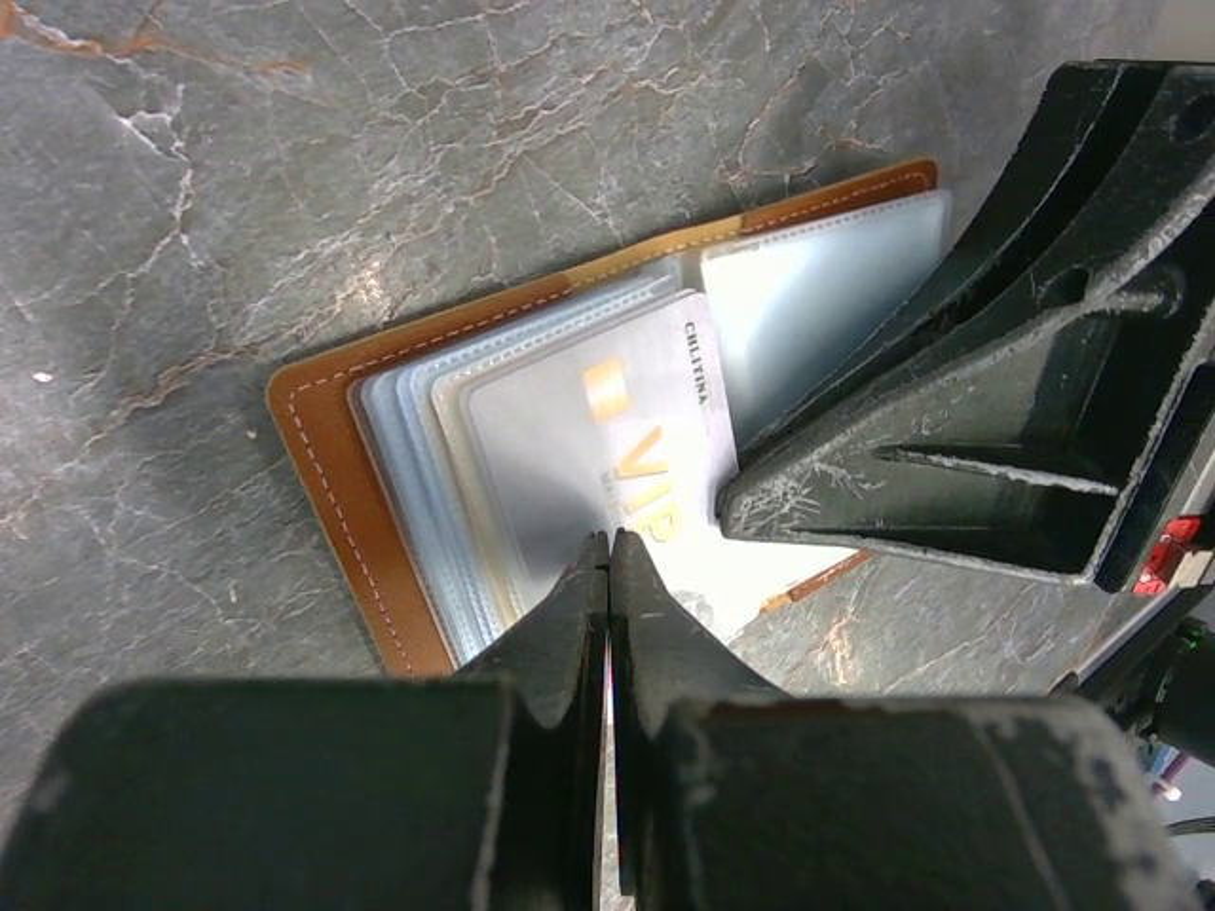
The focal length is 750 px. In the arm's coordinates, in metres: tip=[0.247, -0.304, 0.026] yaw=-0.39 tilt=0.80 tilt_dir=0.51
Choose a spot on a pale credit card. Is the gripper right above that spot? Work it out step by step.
Pale credit card: at (591, 426)
Spot straight below the gripper: (564, 527)
Gap right in the picture ≈ -0.002 m
Gap up in the picture ≈ 0.027 m
Picture right, in the arm's axes = (cos(yaw), sin(yaw)) = (cos(-0.39), sin(-0.39)) = (0.925, -0.380)
Picture up, in the arm's axes = (-sin(yaw), cos(yaw)) = (0.380, 0.925)
Move = gap right × picture right + gap up × picture up = -0.002 × (0.925, -0.380) + 0.027 × (0.380, 0.925) = (0.008, 0.026) m
New position = tip + move = (0.247, -0.304) + (0.008, 0.026) = (0.255, -0.278) m
Length of the move = √(0.008² + 0.026²) = 0.027 m
Lined up (within 0.02 m)? 0.027 ≥ 0.02, so no
